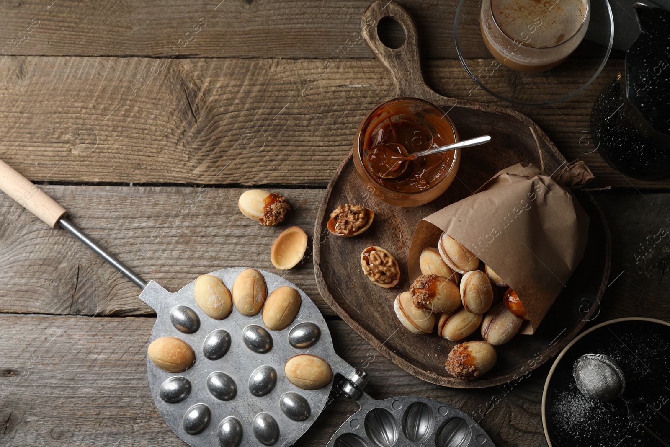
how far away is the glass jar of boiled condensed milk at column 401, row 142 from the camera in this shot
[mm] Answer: 491
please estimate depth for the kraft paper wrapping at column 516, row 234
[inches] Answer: 17.4
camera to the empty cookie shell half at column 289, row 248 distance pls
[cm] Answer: 52.2
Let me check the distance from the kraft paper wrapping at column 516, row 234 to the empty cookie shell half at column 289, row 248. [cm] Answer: 20.6
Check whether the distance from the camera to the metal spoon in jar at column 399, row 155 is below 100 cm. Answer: yes
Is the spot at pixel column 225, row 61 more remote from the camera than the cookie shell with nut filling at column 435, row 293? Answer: yes
